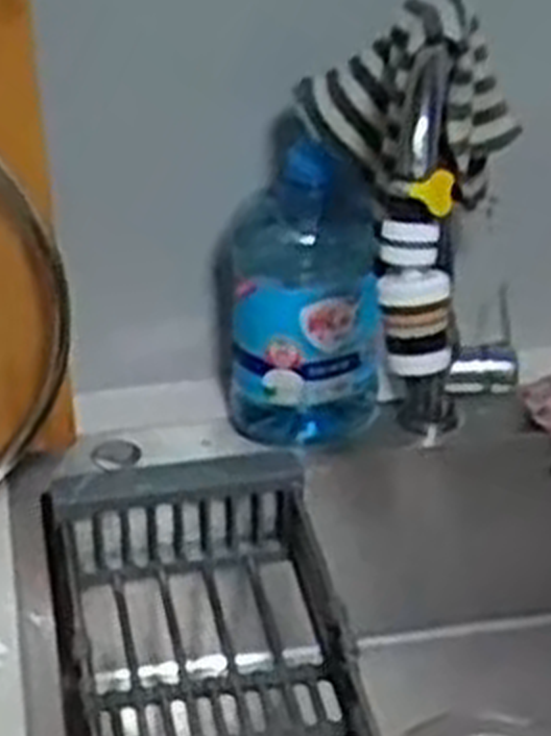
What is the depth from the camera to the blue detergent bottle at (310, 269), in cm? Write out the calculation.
Opposite edges: (301, 130), (306, 447)
True size parallel to the image plane ~ 23.2 cm
Apparent size = sqrt((306 - 301)**2 + (447 - 130)**2) = 317 px
Focal length ~ 1440 px
Depth = focal length * true size / apparent size = 1440 * 23.2 / 317 = 105.4 cm
